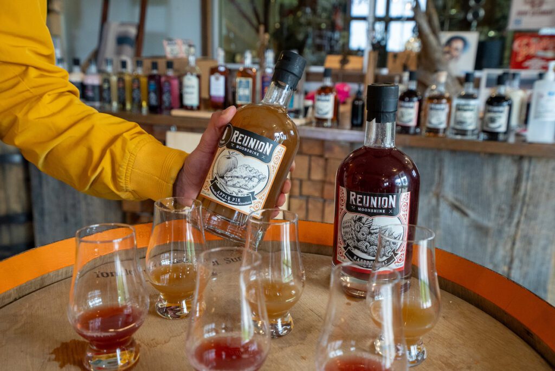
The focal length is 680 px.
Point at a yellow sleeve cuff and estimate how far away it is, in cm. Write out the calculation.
Position in the image: (153, 170)
Opposite edges: (135, 196), (168, 147)
Apparent span = √((168 − 135)² + (196 − 147)²) = 59 px
Physical span ≈ 7.8 cm
Depth = focal length × physical span / apparent span = 680 × 7.8 / 59 = 89.9 cm
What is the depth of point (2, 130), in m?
0.91
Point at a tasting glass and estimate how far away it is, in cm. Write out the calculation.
Position in the image: (412, 282)
Opposite edges: (405, 224), (423, 360)
Apparent span = √((423 − 405)² + (360 − 224)²) = 137 px
Physical span ≈ 12.5 cm
Depth = focal length × physical span / apparent span = 680 × 12.5 / 137 = 62.0 cm
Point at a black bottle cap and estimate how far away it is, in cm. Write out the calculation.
Position in the image: (382, 102)
Opposite edges: (379, 121), (385, 83)
Apparent span = √((385 − 379)² + (121 − 83)²) = 38 px
Physical span ≈ 4.0 cm
Depth = focal length × physical span / apparent span = 680 × 4.0 / 38 = 71.6 cm
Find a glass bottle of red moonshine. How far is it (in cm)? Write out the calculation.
Position in the image: (373, 191)
Opposite edges: (359, 295), (388, 83)
Apparent span = √((388 − 359)² + (295 − 83)²) = 214 px
Physical span ≈ 22.6 cm
Depth = focal length × physical span / apparent span = 680 × 22.6 / 214 = 71.8 cm
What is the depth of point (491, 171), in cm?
130.4
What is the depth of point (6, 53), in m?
0.88
